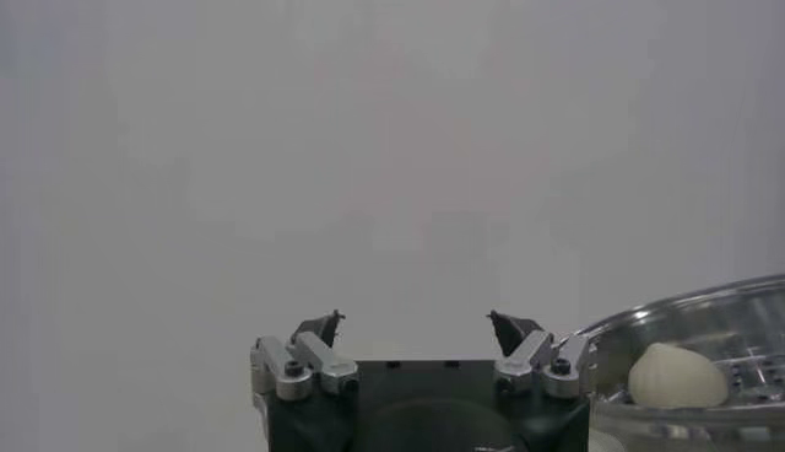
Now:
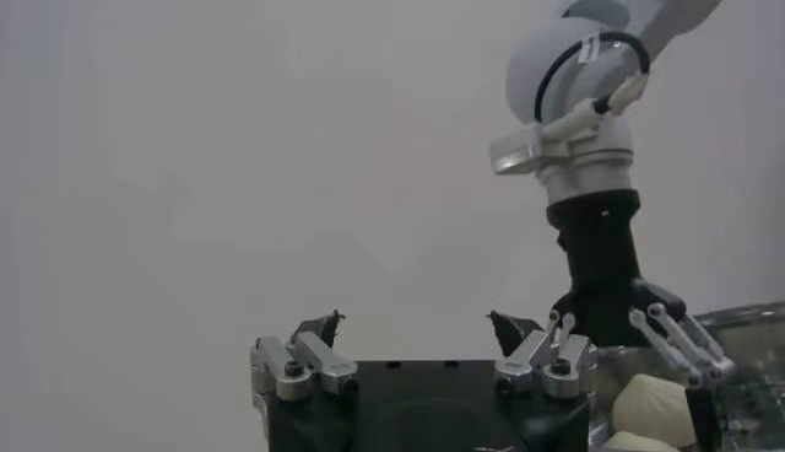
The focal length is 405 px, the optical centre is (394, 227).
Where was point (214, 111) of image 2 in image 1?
[224, 87]
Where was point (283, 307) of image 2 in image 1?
[297, 283]
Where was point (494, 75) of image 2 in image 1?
[507, 48]
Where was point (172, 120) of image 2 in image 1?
[183, 97]
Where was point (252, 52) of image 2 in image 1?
[261, 26]
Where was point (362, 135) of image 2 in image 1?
[373, 111]
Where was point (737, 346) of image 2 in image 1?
[756, 316]
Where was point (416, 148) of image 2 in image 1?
[428, 123]
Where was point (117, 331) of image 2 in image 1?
[135, 306]
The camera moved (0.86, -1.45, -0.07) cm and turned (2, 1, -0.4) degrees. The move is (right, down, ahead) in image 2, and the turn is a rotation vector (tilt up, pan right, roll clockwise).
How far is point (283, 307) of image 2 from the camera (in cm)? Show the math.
Same point in image 1: (297, 283)
Lens distortion: small
With the camera's turn undone = (297, 283) rotated by (-2, -1, 0.4) degrees = (288, 297)
Shift in y = 297 - 307 = -10 px
Pixels from centre = 297 - 227 = 70 px
Depth = (focal length * move down - pixels from centre * move ahead) / shift = (405 * (-1.45) - 70 * (-0.07)) / (-10) = (-587.25 - (-4.9)) / (-10) = -582.35 / (-10) = 58.2 cm
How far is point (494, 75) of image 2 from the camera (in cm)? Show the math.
Same point in image 1: (507, 48)
Lens distortion: small
With the camera's turn undone = (507, 48) rotated by (-2, -1, 0.4) degrees = (499, 66)
Shift in y = 66 - 75 = -9 px, too small to triangulate
Depth ≈ 66.2 cm
